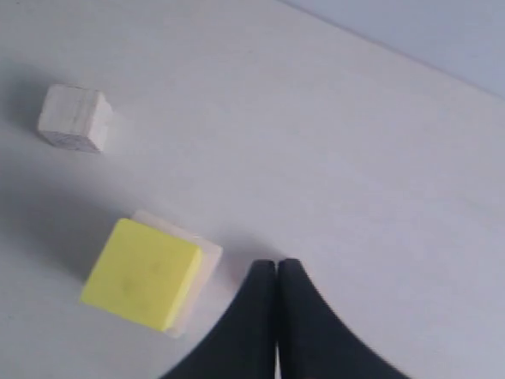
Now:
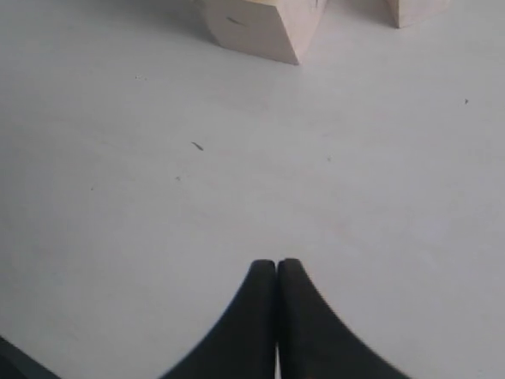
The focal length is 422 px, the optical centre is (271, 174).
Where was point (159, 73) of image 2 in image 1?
[47, 320]
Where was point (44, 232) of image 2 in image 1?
out of view
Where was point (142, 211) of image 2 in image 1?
out of view
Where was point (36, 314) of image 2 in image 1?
out of view
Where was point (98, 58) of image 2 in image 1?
out of view
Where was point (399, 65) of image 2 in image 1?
hidden
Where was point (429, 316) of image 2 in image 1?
out of view
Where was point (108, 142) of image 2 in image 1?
out of view
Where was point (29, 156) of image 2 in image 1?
out of view
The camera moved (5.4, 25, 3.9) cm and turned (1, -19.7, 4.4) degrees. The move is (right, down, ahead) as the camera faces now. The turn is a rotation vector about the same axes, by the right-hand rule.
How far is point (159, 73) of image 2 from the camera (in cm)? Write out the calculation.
In image 1: (47, 320)
Lens distortion: small
Without the rotation = (47, 320) rotated by (-1, 19.7, -4.4) degrees = (219, 323)
Parallax in y = 323 − 73 = 250 px
Pixels from centre = 323 − 174 = 149 px
Depth = (focal length × move down − pixels from centre × move ahead) / parallax = (422 × 25 − 149 × 3.9) / 250 = (10550 − 581.1) / 250 = 9968.9 / 250 = 39.9 cm
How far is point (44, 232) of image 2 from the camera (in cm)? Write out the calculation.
In image 1: out of view, so can't triangulate
Depth by eye ≈ 38.9 cm
